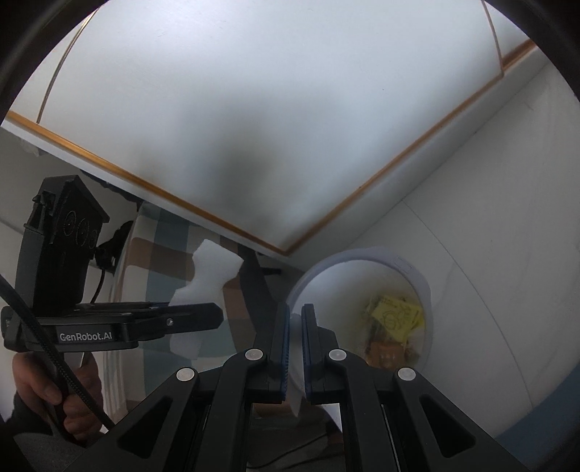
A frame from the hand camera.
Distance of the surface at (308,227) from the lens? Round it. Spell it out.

forty-two centimetres

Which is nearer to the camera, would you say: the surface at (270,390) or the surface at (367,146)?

the surface at (270,390)

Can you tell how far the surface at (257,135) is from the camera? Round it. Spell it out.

twenty-six centimetres

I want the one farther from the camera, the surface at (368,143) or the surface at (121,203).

the surface at (121,203)

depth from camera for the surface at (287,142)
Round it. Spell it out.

twenty-eight centimetres

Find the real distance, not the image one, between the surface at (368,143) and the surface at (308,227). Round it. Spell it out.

nineteen centimetres

